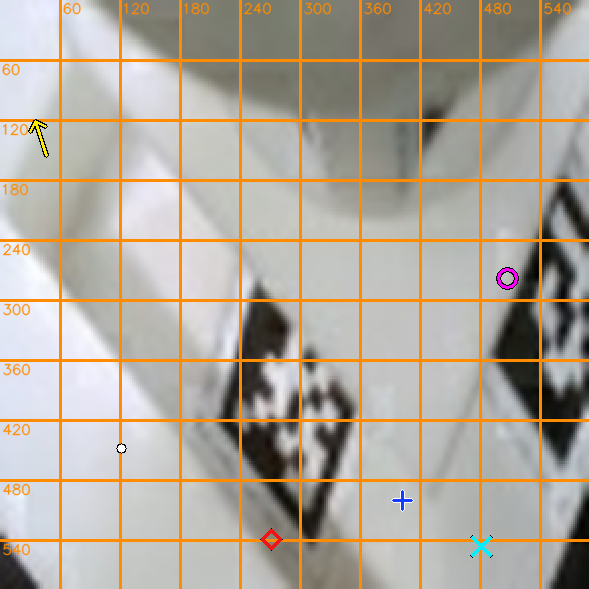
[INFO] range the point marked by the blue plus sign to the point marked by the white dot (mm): 42
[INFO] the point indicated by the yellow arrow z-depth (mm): 166
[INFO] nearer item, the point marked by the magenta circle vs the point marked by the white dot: point marked by the magenta circle
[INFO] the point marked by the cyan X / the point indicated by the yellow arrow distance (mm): 78
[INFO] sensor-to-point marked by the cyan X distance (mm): 159
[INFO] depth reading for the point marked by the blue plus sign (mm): 161
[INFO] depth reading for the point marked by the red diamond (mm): 171
